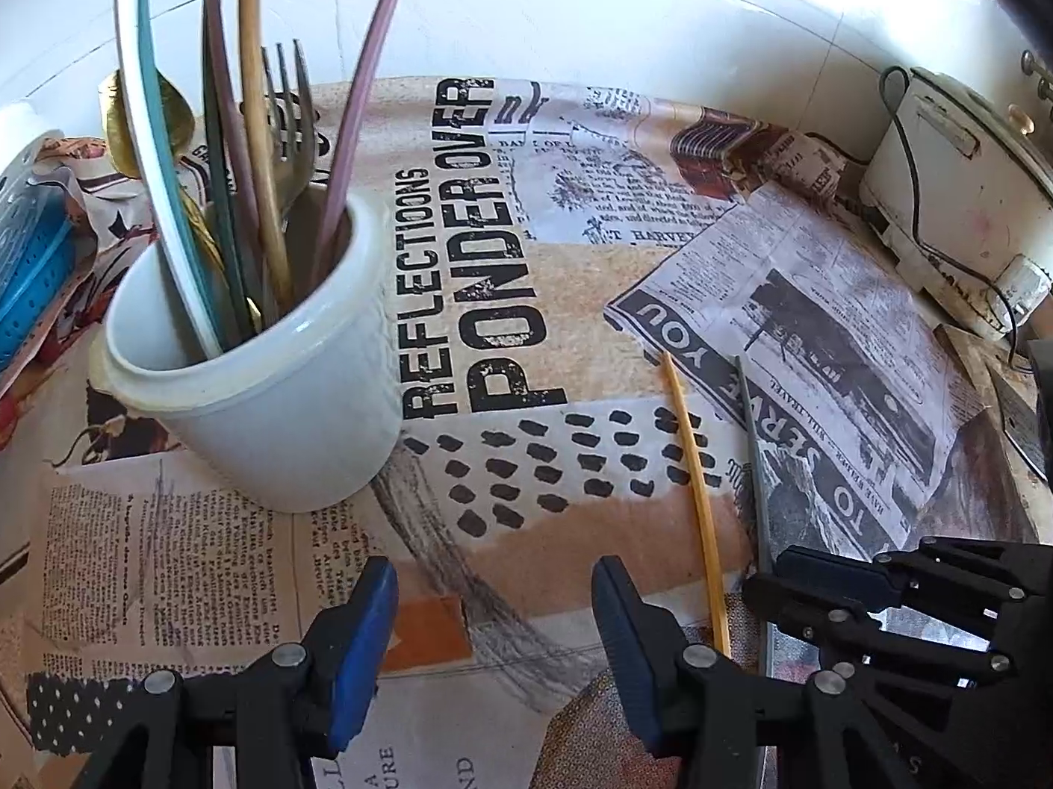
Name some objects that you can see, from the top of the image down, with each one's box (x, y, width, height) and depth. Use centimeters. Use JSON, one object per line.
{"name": "white ceramic pot", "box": [90, 193, 312, 319], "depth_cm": 11.6}
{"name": "wooden chopstick", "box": [662, 352, 69, 306], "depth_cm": 16.3}

